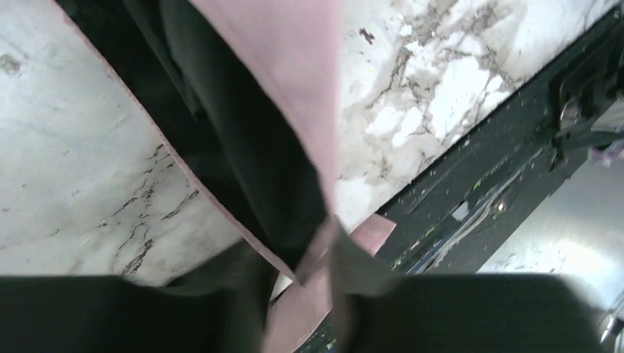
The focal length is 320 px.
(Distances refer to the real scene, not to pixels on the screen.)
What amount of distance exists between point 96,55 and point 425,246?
21.9 centimetres

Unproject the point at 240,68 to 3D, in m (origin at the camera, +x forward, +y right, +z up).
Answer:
(0.120, -0.028, 0.042)

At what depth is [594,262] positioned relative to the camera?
1.406 ft

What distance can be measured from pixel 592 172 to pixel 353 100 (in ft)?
1.081

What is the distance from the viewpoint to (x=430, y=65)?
18.3cm

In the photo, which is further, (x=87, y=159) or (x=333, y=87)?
(x=333, y=87)

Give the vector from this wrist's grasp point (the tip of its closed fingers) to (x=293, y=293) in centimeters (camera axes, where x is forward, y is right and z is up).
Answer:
(2.8, -0.5, -4.5)

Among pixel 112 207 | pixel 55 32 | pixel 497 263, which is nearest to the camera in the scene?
pixel 55 32

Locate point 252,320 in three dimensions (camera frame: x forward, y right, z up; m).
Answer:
(0.086, -0.017, -0.038)

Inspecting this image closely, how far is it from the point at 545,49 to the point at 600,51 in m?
0.073

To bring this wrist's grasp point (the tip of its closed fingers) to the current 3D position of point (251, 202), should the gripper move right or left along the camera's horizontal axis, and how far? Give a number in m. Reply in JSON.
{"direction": "left", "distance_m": 0.018}

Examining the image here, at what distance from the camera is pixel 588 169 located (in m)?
0.330

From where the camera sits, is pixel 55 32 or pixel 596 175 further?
pixel 596 175

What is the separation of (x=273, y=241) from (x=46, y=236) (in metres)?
0.083

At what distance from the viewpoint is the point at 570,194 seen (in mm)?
325

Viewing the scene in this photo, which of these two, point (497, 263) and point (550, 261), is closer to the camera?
point (497, 263)

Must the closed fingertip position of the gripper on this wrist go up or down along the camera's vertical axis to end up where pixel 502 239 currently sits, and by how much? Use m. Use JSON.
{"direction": "down", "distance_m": 0.034}

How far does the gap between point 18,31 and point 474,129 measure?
24.0cm

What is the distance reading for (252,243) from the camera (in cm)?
10.5

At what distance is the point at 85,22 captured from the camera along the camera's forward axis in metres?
0.102

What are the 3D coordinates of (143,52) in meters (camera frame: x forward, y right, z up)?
(0.107, -0.058, 0.043)

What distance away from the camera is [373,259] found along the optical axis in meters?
0.091

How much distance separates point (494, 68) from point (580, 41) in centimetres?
11.3

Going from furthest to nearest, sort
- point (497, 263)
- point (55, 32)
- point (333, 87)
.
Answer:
point (497, 263)
point (333, 87)
point (55, 32)

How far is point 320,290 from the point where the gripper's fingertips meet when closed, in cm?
5.1

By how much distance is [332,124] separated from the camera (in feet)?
0.527

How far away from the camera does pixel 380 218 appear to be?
199mm
